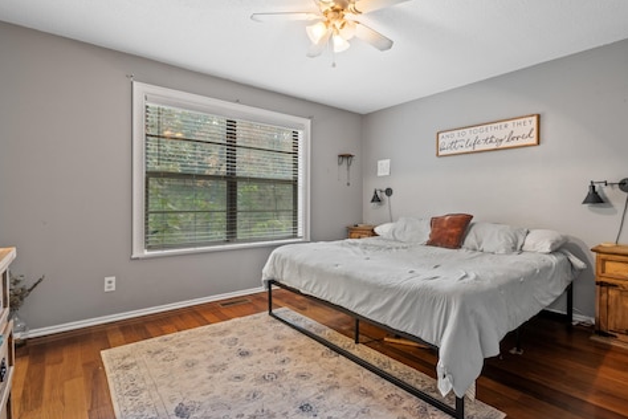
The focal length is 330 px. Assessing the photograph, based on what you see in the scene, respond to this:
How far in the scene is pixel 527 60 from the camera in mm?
3071

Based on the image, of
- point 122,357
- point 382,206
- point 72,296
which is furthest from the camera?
point 382,206

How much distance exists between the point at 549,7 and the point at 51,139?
3879 millimetres

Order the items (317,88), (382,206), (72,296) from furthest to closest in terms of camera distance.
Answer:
(382,206) → (317,88) → (72,296)

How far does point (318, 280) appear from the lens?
2.49 metres

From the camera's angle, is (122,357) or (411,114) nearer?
(122,357)

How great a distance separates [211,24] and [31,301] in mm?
2599

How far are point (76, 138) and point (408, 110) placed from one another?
146 inches

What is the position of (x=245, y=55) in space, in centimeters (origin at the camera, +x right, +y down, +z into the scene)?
(-62, -141, 298)

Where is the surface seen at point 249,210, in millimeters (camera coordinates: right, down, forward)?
(-768, 5, 3929)

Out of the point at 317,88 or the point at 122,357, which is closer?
the point at 122,357

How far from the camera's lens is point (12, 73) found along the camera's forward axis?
2.53 m

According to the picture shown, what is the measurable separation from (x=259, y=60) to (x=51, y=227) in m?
2.29

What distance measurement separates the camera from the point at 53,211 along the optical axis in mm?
2706

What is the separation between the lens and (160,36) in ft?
8.78

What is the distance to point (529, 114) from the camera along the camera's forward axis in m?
3.24

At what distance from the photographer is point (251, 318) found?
3.06 meters

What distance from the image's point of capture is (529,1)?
216 cm

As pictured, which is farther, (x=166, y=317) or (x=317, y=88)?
(x=317, y=88)

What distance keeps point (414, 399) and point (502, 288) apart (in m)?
0.81

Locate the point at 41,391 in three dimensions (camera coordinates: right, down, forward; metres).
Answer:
(-1.59, 1.06, 1.94)

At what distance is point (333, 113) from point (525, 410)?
3.89 meters

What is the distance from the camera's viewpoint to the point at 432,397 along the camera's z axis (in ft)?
6.02
